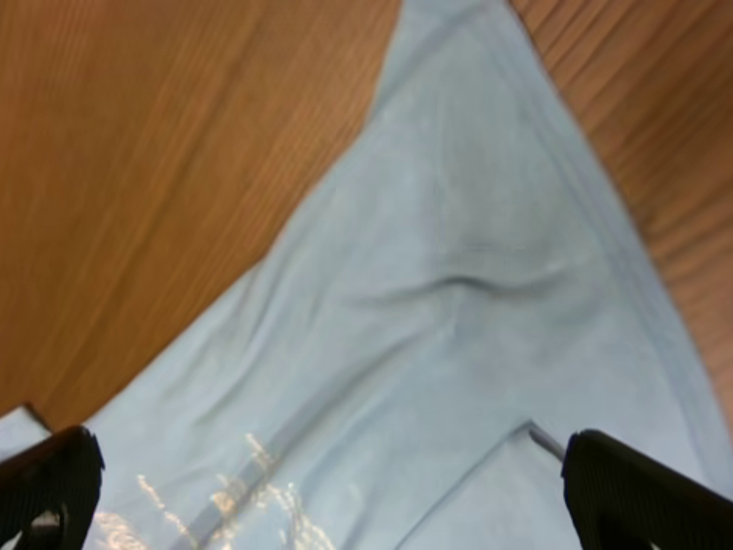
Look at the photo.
The range from the camera to pixel x=255, y=127 is 26 centimetres.
The distance from the camera to pixel x=709, y=246 comes out to 22 centimetres.
From the camera's viewpoint, the farther of pixel x=730, y=60 and pixel x=184, y=132 is pixel x=184, y=132.
Along the camera's viewing axis, pixel x=144, y=466 is 38 centimetres out.
The distance from the camera to pixel x=190, y=191 is 29 centimetres.
The photo places pixel x=32, y=352 at a depth of 38 centimetres.
From pixel x=190, y=191 to pixel x=709, y=246 it is 26 centimetres.
